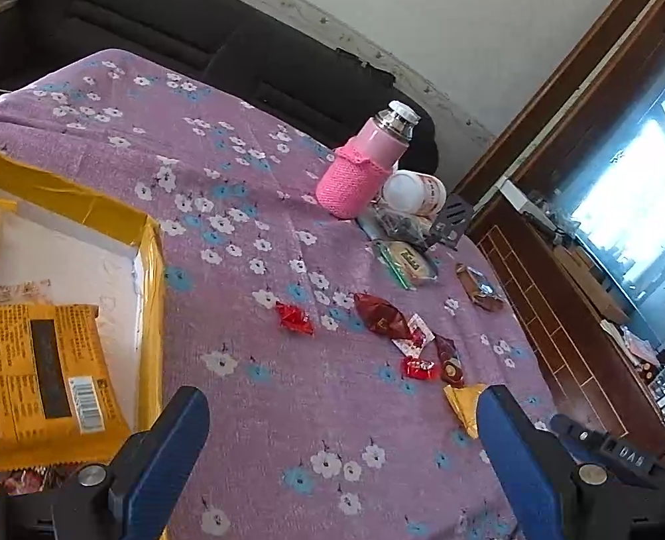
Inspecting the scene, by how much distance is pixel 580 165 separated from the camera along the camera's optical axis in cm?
153.8

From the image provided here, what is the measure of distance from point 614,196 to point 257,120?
1.603 m

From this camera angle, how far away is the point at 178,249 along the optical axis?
0.356 metres

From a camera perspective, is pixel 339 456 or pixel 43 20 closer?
pixel 339 456

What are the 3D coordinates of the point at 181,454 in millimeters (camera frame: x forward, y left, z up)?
(89, 38, -46)

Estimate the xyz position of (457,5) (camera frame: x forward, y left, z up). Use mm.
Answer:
(1524, -563, 1215)

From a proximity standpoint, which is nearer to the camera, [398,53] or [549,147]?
[549,147]

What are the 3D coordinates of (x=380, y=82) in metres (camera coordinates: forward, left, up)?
(1.641, -0.203, 0.817)

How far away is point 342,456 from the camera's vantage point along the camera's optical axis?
295mm

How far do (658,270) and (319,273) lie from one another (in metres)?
1.414

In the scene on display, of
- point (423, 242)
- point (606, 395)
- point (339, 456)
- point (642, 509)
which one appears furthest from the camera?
point (606, 395)

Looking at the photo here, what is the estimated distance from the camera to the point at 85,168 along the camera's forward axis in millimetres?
337

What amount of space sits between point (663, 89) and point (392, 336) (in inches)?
75.12

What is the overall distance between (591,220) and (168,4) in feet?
6.437

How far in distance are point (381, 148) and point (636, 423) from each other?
0.997 m

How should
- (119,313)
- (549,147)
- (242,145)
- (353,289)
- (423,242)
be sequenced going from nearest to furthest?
(119,313) → (353,289) → (242,145) → (423,242) → (549,147)

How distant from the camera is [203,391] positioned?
0.880 feet

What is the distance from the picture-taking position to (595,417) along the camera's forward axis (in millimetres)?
938

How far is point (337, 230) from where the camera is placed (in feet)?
1.779

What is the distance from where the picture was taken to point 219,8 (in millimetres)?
1274

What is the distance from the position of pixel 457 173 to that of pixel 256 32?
4.186 feet

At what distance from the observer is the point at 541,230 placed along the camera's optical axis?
4.708ft

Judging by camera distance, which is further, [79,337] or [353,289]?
[353,289]
